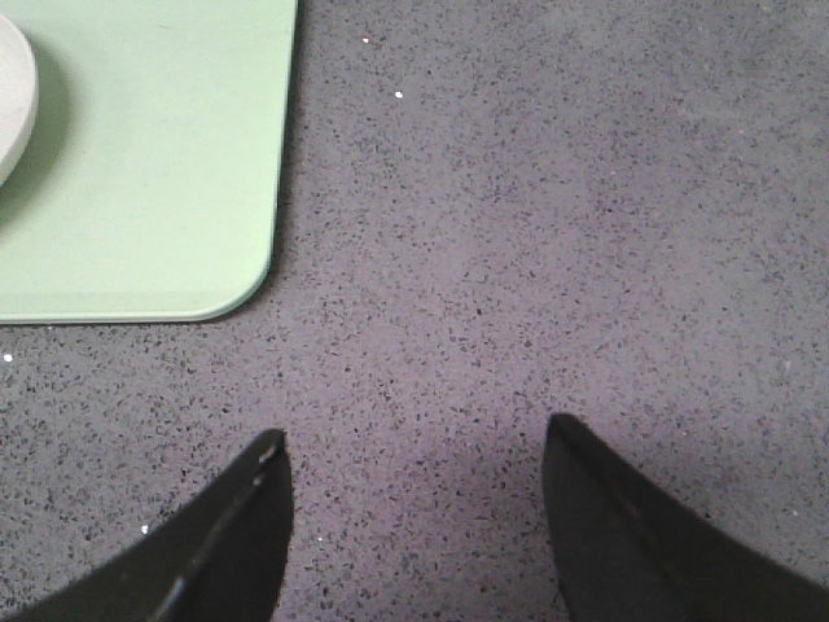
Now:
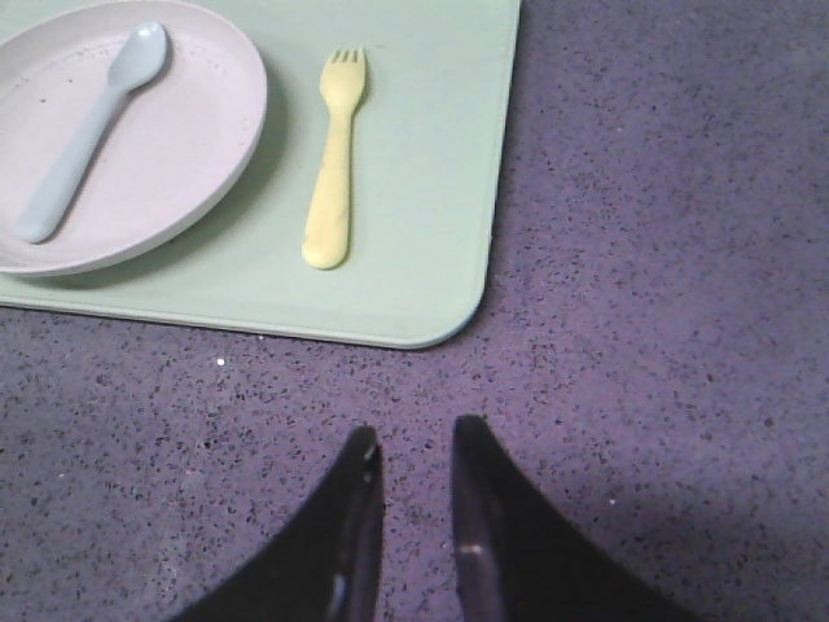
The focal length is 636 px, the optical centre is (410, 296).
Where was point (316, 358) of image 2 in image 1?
[109, 341]
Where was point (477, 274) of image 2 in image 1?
[264, 241]
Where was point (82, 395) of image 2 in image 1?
out of view
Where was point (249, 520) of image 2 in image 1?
[46, 508]
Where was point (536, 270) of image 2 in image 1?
[325, 232]
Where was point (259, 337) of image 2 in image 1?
[48, 328]
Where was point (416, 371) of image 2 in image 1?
[211, 341]
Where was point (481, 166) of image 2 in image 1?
[269, 138]
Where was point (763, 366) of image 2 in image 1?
[523, 295]
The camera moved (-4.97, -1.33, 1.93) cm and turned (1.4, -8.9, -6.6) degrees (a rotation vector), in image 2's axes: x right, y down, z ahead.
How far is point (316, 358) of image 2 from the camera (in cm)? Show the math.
In image 1: (109, 341)
Lens distortion: small
Corrected for the turn = (109, 341) rotated by (-1.4, 8.9, 6.6) degrees = (218, 326)
Disparity in x = 218 - 316 = -98 px
Pixels from centre = 218 - 410 = -192 px
Depth = (focal length × move right - pixels from centre × move ahead) / disparity = (636 × (-4.97) - (-192) × 1.93) / (-98) = (-3160.92 - (-370.56)) / (-98) = -2790.36 / (-98) = 28.5 cm
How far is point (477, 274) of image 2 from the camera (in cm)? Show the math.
In image 1: (264, 241)
Lens distortion: small
Corrected for the turn = (264, 241) rotated by (-1.4, 8.9, 6.6) degrees = (371, 247)
Disparity in x = 371 - 477 = -106 px
Pixels from centre = 371 - 410 = -39 px
Depth = (focal length × move right - pixels from centre × move ahead) / disparity = (636 × (-4.97) - (-39) × 1.93) / (-106) = (-3160.92 - (-75.27)) / (-106) = -3085.65 / (-106) = 29.1 cm
